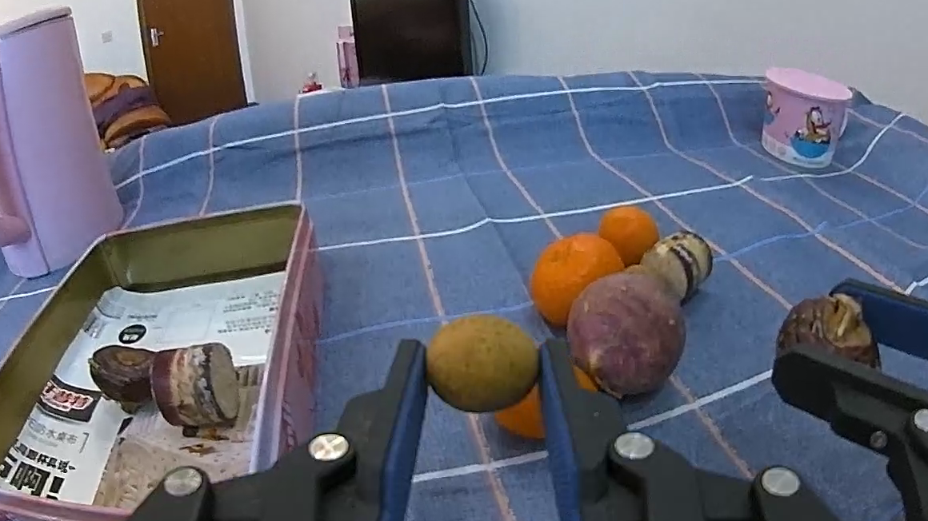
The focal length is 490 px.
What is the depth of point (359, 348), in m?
0.225
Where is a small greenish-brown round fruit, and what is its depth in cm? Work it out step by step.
Position in the image: (482, 361)
Edge pixels: (427, 366), (537, 360)
Span in pixels = √((537 - 427)² + (366 - 360)²) = 110 px
True span ≈ 2.6 cm
Distance = focal length · true span / span in pixels = 490 · 2.6 / 110 = 11.6 cm
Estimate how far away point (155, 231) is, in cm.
25.3
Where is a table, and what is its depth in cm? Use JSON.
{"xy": [415, 165], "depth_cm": 42.3}
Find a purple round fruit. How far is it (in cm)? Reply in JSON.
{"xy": [625, 331], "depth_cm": 17.2}
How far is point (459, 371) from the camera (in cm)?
10.7
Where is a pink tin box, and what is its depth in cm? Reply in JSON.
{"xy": [290, 275], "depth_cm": 20.3}
